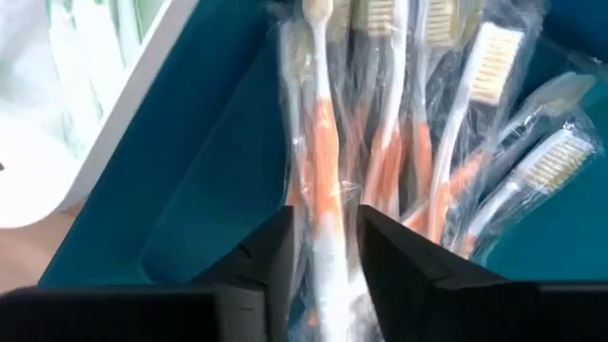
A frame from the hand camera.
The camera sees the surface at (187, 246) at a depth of 179 millimeters.
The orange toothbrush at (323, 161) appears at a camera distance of 127 millimeters.
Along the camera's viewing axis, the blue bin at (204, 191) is 175 millimeters out.
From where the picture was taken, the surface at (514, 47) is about 118 millimeters away.
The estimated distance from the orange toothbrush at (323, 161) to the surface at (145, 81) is 70 millimeters.
